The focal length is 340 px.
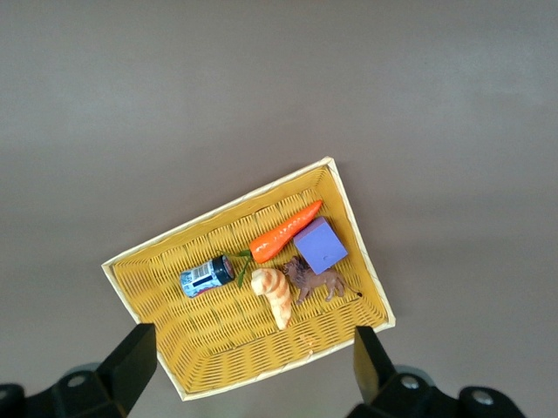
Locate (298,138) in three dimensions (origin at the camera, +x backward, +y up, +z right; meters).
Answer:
(-0.537, 0.115, 0.028)

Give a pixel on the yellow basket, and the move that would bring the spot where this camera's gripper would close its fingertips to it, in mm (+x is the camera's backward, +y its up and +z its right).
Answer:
[217, 213], offset (-340, 55, -84)

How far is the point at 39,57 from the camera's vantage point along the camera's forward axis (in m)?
0.514

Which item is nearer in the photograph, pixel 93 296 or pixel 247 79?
pixel 247 79

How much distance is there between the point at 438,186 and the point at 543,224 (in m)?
0.194

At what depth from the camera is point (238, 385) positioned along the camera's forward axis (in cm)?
56.2

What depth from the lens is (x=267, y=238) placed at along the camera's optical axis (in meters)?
0.540

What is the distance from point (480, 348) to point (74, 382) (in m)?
0.690

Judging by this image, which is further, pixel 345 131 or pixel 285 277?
pixel 285 277

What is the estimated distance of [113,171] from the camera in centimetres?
55.0

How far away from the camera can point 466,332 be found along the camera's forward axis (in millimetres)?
602

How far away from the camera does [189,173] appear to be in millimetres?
550

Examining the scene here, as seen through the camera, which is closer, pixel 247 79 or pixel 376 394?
pixel 376 394

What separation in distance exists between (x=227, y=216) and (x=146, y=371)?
0.392 m

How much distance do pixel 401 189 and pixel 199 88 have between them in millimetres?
361

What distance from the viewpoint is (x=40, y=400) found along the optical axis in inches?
4.06

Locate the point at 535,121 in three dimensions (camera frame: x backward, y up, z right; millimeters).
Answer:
(-529, 141, 403)

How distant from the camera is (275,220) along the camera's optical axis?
56.0cm
